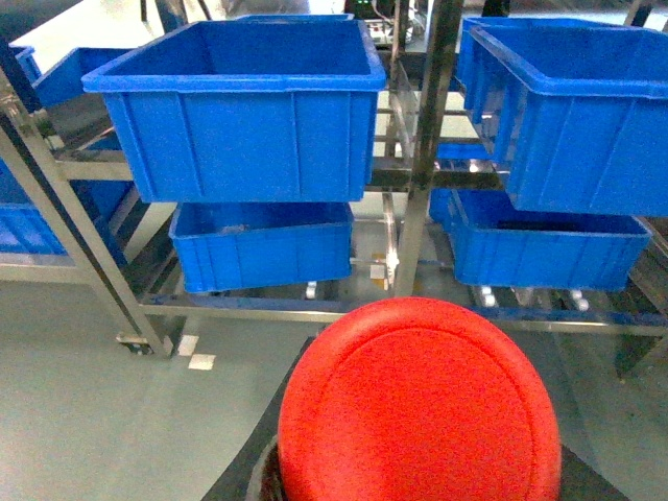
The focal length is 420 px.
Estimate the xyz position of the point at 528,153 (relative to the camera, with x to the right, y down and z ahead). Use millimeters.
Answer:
(233, -132, 525)

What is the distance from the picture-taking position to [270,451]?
0.215 feet

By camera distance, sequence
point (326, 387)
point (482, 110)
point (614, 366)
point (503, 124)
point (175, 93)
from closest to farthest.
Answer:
point (326, 387) < point (175, 93) < point (503, 124) < point (482, 110) < point (614, 366)

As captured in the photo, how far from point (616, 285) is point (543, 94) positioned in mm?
781

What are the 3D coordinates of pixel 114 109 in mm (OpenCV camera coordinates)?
(-277, -182, 506)

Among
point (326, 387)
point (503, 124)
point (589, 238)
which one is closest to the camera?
point (326, 387)

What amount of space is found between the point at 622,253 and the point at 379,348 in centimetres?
113.9

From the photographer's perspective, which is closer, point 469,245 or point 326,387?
point 326,387

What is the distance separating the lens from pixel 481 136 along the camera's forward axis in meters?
0.803

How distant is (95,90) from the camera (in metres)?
0.483

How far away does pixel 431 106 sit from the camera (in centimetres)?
61.7

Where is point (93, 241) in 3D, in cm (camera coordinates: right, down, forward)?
(-52.2, -3.5, 87.4)

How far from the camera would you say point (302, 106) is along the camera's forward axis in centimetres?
50.1

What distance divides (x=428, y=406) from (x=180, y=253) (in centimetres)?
99.1

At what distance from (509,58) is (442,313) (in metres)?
0.624

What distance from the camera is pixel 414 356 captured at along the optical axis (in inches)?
2.57

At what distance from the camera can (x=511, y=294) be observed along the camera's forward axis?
1390 mm

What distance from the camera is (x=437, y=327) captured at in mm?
65

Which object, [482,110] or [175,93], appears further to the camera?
[482,110]

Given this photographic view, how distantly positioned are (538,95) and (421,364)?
0.517m

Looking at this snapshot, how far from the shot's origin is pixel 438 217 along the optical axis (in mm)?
1351

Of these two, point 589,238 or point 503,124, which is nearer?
point 503,124

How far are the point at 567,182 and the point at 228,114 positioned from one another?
1.436ft
